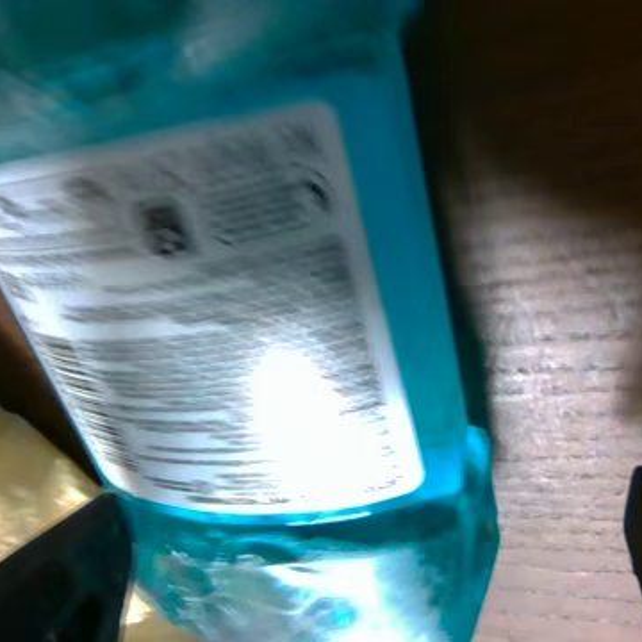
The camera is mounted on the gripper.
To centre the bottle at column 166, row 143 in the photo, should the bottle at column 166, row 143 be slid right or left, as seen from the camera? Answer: Right
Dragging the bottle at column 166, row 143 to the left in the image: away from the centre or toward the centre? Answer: Away from the centre
